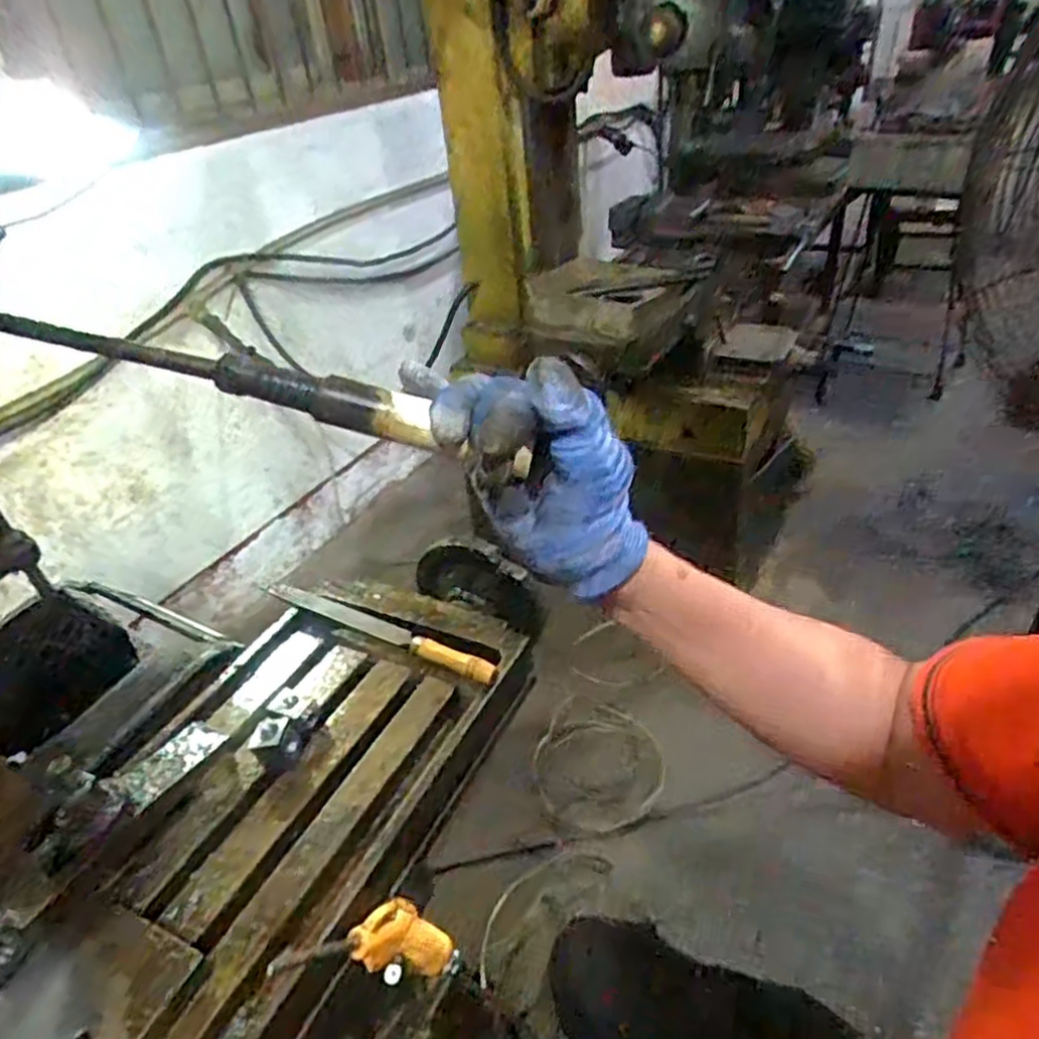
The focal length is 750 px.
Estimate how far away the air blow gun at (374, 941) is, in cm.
52.9
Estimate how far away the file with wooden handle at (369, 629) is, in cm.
68.7
